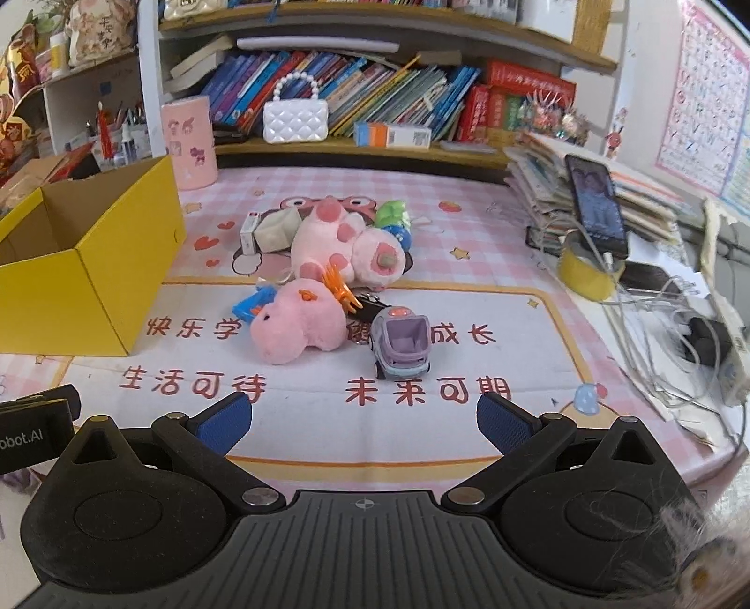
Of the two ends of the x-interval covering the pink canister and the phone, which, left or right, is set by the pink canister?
left
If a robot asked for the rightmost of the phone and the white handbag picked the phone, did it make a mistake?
no
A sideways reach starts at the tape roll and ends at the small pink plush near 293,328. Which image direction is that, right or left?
left
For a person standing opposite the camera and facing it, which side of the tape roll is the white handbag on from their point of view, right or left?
right
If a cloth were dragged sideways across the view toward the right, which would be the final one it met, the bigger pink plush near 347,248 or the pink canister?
the bigger pink plush
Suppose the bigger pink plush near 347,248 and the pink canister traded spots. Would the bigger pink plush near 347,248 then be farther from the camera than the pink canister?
yes
